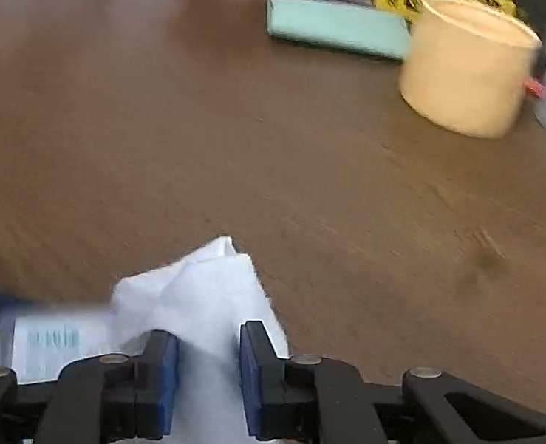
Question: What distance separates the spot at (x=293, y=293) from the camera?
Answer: It's about 238 mm away.

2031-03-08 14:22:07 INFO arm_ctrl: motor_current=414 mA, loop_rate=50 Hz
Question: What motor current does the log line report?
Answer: The log line reports a motor current of 414 mA.

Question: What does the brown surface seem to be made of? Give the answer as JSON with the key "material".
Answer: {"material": "wood"}

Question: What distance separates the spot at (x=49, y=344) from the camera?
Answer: Estimated at 165 mm.

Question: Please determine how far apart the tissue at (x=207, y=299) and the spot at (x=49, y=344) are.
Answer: 59 mm or so.

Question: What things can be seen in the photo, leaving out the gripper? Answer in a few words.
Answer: White tissue, cream cup-like container, pale green object, blurry label

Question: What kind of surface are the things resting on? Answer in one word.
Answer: Table

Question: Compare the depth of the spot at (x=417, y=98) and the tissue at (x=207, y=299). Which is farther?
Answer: the spot at (x=417, y=98)

